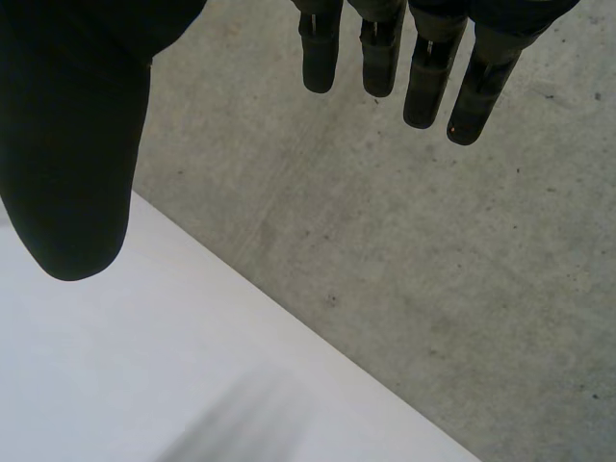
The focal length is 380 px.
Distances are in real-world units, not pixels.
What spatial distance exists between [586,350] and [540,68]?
1.499 feet

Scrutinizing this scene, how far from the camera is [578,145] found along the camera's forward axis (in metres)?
0.586

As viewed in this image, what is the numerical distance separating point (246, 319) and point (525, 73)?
23.84 inches

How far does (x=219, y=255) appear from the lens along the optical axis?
0.798 m

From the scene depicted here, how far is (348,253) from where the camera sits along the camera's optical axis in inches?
28.10

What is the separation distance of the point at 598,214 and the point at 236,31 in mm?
720

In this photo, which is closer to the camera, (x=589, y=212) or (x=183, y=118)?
(x=589, y=212)

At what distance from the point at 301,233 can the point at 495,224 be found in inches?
13.48

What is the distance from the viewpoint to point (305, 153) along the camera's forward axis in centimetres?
72.7

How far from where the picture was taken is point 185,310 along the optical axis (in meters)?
0.569

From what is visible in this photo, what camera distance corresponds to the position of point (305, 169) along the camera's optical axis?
72.9 cm

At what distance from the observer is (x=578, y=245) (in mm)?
596

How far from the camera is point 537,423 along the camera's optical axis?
0.633 meters

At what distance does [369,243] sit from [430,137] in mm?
216

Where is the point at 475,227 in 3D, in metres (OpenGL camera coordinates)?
(0.291, 0.000, -0.641)

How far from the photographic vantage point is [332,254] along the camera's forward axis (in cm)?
72.4

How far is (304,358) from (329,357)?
2.75 inches

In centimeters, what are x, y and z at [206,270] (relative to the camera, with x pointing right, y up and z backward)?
(-18.4, -8.1, -71.3)

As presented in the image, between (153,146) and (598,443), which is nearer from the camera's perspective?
(598,443)

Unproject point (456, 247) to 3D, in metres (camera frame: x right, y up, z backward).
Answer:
(0.263, -0.035, -0.654)
